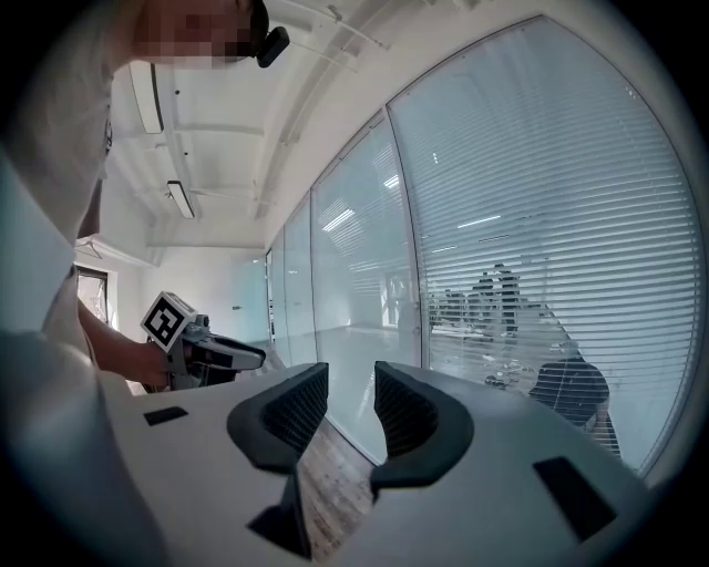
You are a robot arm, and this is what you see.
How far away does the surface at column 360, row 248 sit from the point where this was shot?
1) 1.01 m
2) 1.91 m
1) 1.01 m
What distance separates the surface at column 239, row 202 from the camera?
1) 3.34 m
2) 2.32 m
1) 3.34 m
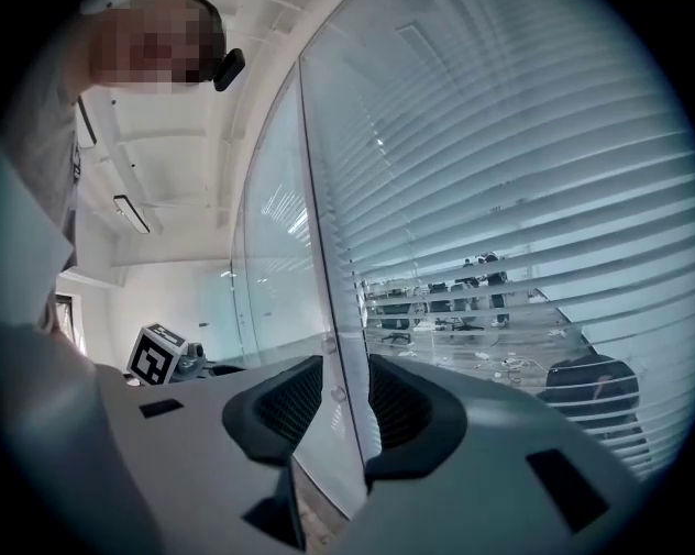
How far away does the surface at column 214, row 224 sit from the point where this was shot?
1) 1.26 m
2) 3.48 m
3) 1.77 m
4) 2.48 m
2) 3.48 m
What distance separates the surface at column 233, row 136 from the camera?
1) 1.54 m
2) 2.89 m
1) 1.54 m
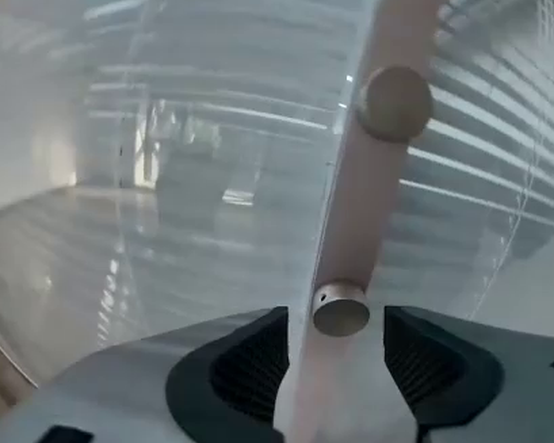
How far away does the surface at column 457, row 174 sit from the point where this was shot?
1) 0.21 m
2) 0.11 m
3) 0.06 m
2) 0.11 m
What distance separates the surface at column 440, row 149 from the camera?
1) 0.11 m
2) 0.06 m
1) 0.11 m
